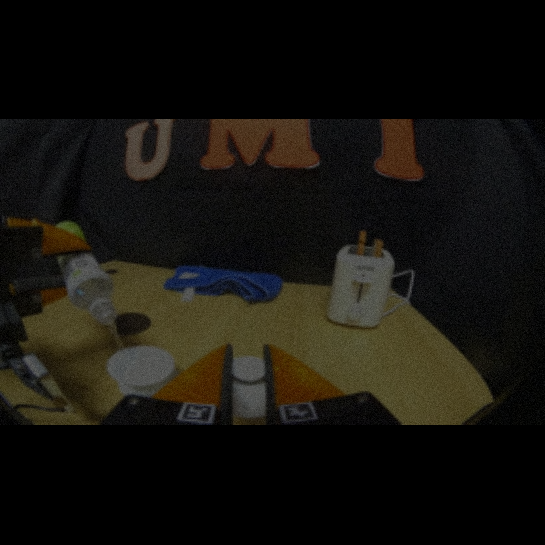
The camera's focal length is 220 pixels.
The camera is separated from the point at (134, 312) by 41.6 centimetres.
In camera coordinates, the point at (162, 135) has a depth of 56.5 centimetres.
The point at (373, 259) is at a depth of 36.2 centimetres.
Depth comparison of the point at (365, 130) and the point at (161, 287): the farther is the point at (161, 287).
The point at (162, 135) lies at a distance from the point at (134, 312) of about 71.2 centimetres.
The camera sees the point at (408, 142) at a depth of 37.5 centimetres.
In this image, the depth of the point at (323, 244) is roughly 58.1 centimetres.
